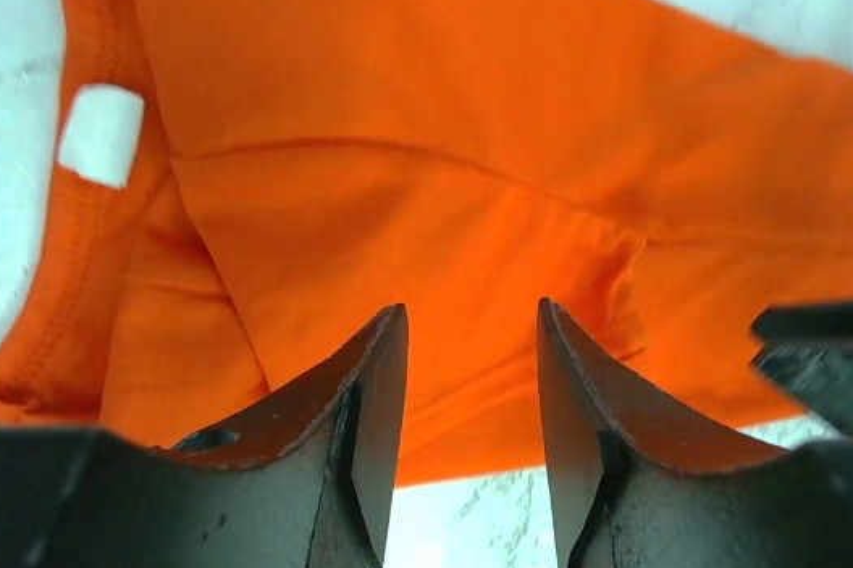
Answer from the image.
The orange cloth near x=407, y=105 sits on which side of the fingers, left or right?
Left
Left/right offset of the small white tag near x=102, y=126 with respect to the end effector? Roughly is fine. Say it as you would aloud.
Left ten centimetres
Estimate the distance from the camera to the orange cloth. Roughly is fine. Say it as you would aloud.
Twenty-one centimetres
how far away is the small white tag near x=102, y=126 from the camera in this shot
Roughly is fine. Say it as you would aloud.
Seventeen centimetres
